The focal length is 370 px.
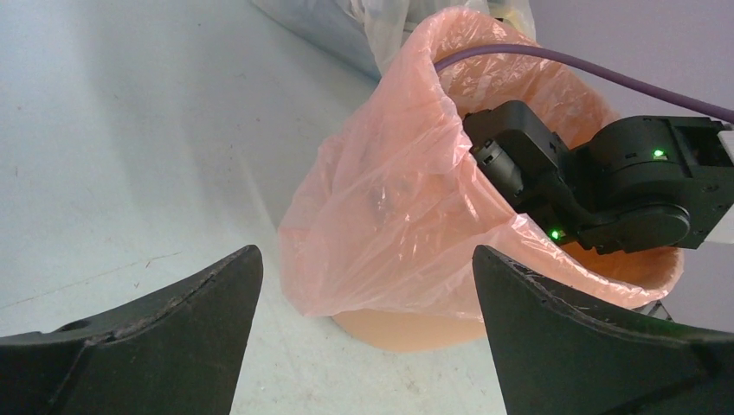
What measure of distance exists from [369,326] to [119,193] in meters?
0.26

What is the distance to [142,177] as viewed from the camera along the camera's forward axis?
34.9cm

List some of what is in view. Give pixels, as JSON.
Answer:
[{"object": "hanging bag", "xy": [367, 258]}, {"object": "purple cable", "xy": [608, 75]}]

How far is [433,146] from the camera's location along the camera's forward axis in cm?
19.4

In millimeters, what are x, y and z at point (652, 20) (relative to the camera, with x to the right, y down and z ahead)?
(476, -317, 619)

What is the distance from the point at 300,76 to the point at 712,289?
0.81m

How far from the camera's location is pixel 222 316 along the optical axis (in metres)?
0.11

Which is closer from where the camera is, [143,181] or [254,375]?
[254,375]

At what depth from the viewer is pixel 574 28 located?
0.69m

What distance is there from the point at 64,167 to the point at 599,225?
0.43m

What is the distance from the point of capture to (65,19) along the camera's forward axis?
391mm

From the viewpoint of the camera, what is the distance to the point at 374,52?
0.51 m

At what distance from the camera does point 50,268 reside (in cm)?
28.2

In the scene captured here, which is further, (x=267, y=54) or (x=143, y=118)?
(x=267, y=54)

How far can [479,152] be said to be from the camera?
0.24 meters

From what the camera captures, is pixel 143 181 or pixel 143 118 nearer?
pixel 143 181

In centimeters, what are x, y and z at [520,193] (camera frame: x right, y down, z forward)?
(10.4, -1.1, 25.4)

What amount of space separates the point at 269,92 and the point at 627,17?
625 millimetres
